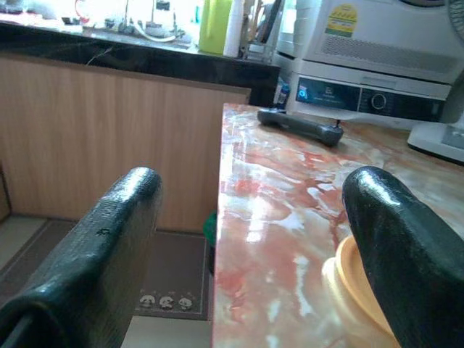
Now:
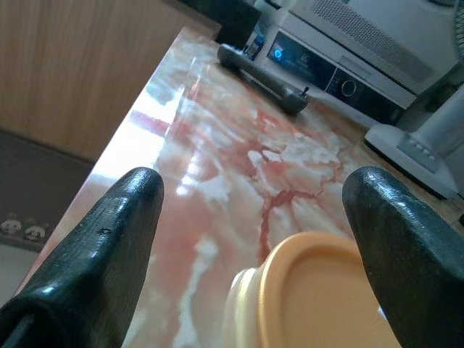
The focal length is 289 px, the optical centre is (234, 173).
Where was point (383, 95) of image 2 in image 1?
[414, 95]
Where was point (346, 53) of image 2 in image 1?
[365, 73]
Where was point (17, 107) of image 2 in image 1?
hidden
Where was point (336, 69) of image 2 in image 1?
[361, 89]
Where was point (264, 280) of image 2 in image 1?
[339, 262]
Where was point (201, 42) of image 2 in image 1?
[241, 111]
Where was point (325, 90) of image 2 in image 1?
[357, 110]
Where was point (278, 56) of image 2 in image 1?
[306, 97]
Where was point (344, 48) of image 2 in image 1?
[361, 70]
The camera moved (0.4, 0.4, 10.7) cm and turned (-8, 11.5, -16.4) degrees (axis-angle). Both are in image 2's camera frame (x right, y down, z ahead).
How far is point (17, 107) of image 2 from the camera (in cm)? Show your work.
Match in image 1: hidden, so can't triangulate
Depth by eye ≈ 80.8 cm
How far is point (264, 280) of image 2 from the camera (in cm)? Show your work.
Match in image 1: (339, 262)
Lens distortion: small
With the camera's turn undone = (339, 262) rotated by (8, -11.5, 16.4) degrees = (254, 233)
Disparity in y = 233 - 280 = -47 px
Pixels from centre = 233 - 173 = 60 px
Depth = (focal length * move down - pixels from centre * move ahead) / disparity = (289 * 0.4 - 60 * 10.7) / (-47) = (115.6 - 642) / (-47) = -526.4 / (-47) = 11.2 cm
